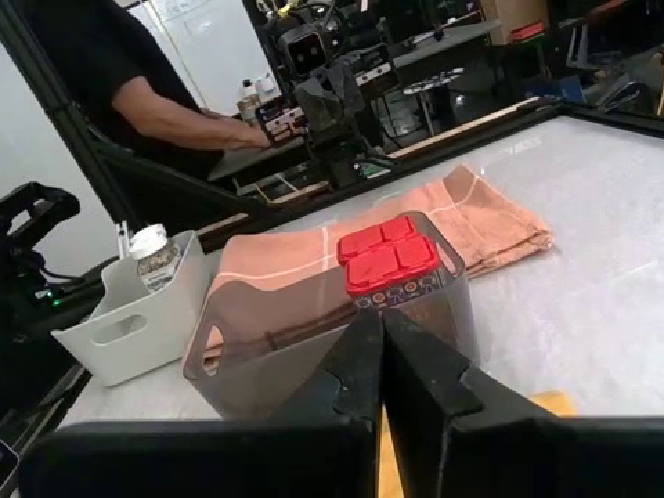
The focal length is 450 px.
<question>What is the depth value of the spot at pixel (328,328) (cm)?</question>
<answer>42.0 cm</answer>
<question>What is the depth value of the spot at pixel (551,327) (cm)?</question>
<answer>32.0 cm</answer>
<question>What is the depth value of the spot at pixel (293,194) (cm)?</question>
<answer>85.8 cm</answer>
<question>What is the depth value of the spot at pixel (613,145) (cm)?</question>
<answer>54.5 cm</answer>
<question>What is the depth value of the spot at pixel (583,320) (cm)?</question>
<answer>31.3 cm</answer>
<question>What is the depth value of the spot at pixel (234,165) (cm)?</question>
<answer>117.2 cm</answer>
